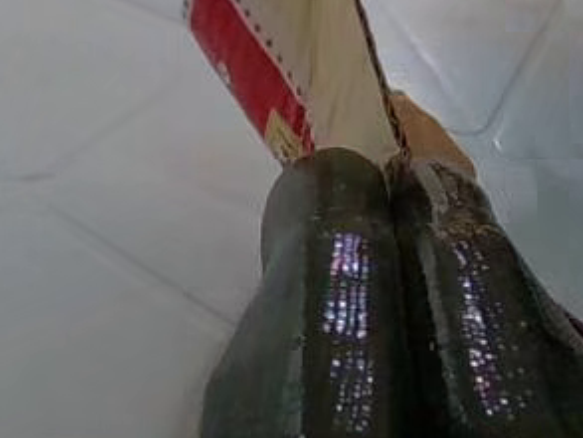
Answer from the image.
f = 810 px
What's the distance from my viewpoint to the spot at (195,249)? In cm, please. Looking through the camera, the spot at (195,249) is about 20.9 centimetres away.
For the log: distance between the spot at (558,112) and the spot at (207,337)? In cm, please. In the real scene, the spot at (558,112) and the spot at (207,337) are separated by 14.2 centimetres, point to point.
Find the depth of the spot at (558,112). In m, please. Seen from the camera, the spot at (558,112) lies at a depth of 0.259 metres.
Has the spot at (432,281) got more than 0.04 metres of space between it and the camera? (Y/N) Y.
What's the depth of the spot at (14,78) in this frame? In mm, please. From the lens, the spot at (14,78) is about 278 millimetres away.
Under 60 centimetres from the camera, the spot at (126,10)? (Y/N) Y.
